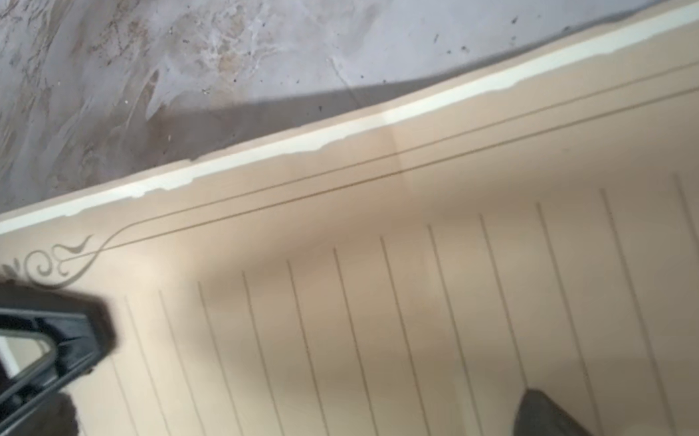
Which is further into the scene, the spot at (476, 257) or the spot at (99, 15)?
Answer: The spot at (99, 15).
Looking at this photo, what's the depth of the spot at (262, 273)? Answer in millimeters.
Answer: 122 mm.
Say which is more distant from the camera: the spot at (122, 432) or the spot at (532, 64).
Answer: It's the spot at (122, 432).
I want to know how far the spot at (535, 148) is from the camera. Answer in millimeters.
Answer: Estimated at 102 mm.
